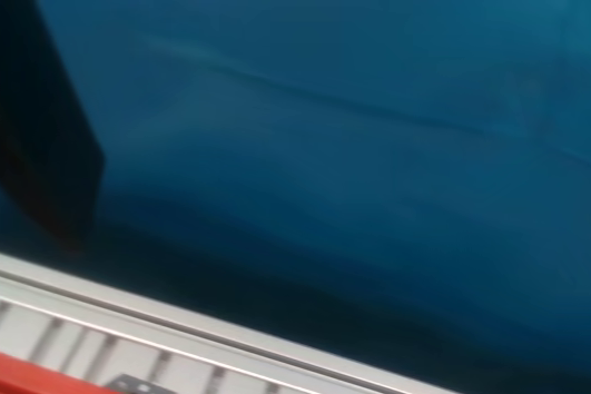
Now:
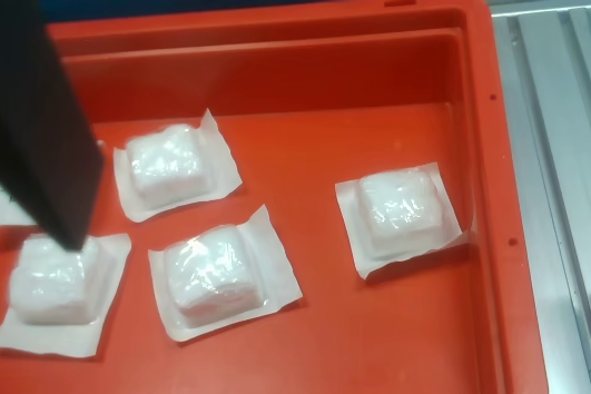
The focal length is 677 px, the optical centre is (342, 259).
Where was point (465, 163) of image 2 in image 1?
out of view
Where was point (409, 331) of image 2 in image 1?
out of view
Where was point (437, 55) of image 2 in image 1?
out of view
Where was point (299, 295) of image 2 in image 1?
out of view
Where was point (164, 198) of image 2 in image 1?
out of view
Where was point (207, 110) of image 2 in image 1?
out of view
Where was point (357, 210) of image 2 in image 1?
out of view
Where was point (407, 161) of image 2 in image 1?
out of view
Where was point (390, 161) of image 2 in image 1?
out of view
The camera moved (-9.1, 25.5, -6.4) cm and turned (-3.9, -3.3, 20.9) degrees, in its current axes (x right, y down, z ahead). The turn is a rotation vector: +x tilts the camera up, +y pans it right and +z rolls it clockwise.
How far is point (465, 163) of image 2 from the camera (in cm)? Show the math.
Match in image 1: out of view, so can't triangulate
Depth ≈ 42.1 cm
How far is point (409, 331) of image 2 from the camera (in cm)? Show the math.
Match in image 1: out of view, so can't triangulate
Depth ≈ 40.2 cm
